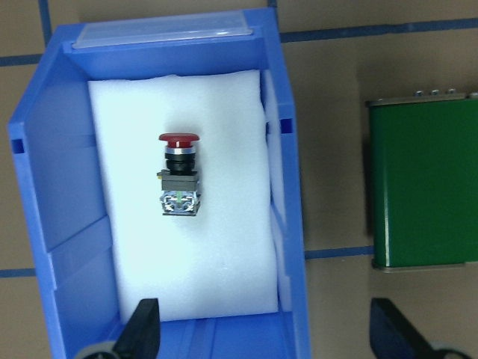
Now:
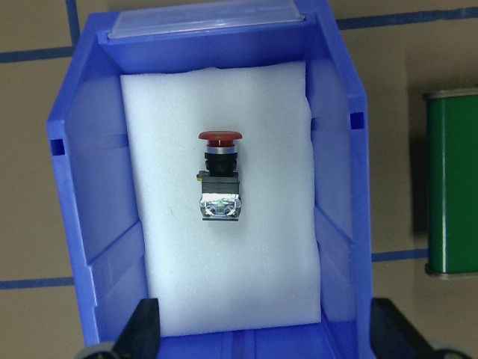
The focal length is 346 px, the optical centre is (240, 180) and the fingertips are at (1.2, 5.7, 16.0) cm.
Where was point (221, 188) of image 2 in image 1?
[179, 185]
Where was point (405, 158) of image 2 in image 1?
[357, 160]
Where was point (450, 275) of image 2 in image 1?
[392, 269]
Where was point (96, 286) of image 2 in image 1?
[56, 271]
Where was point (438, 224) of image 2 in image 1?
[380, 222]
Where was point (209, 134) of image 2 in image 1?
[168, 136]
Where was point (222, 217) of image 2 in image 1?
[180, 212]
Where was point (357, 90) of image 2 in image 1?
[286, 99]
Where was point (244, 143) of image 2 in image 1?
[203, 144]
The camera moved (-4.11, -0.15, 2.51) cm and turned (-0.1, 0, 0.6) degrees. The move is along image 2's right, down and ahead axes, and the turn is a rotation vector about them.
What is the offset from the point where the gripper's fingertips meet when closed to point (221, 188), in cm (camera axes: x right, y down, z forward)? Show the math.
Same point in image 1: (179, 185)
Lens distortion: small
Corrected for the turn = (179, 185) rotated by (0.1, 0, -0.6) degrees = (179, 185)
Disparity in x = 179 - 221 = -42 px
Pixels from centre = 179 - 240 = -61 px
Depth = (focal length * move right - pixels from centre * move ahead) / disparity = (346 * (-4.11) - (-61) * 2.51) / (-42) = (-1422.06 - (-153.11)) / (-42) = -1268.95 / (-42) = 30.2 cm
Right of the camera = (x - centre x) * depth / focal length = (221 - 240) * 30.2 / 346 = -1.7 cm
Down from the camera = (y - centre y) * depth / focal length = (188 - 180) * 30.2 / 346 = 0.7 cm
Offset = (right, down, depth) - fingertips = (-1.7, 0.7, 30.2) - (1.2, 5.7, 16.0) = (-2.9, -5.0, 14.2) cm
If I closed now, would that point be between the fingertips? no
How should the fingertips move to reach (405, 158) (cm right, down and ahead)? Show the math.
Same point in image 1: (357, 160)
Lens distortion: small
Corrected for the turn = (357, 160) rotated by (0.1, 0, -0.6) degrees = (357, 158)
Disparity in x = 357 - 405 = -48 px
Pixels from centre = 357 - 240 = 117 px
Depth = (focal length * move right - pixels from centre * move ahead) / disparity = (346 * (-4.11) - 117 * 2.51) / (-48) = (-1422.06 - 293.67) / (-48) = -1715.73 / (-48) = 35.7 cm
Right of the camera = (x - centre x) * depth / focal length = (405 - 240) * 35.7 / 346 = 17.0 cm
Down from the camera = (y - centre y) * depth / focal length = (158 - 180) * 35.7 / 346 = -2.3 cm
Offset = (right, down, depth) - fingertips = (17.0, -2.3, 35.7) - (1.2, 5.7, 16.0) = (15.8, -8.0, 19.7) cm
If I closed now, would that point be between the fingertips? no
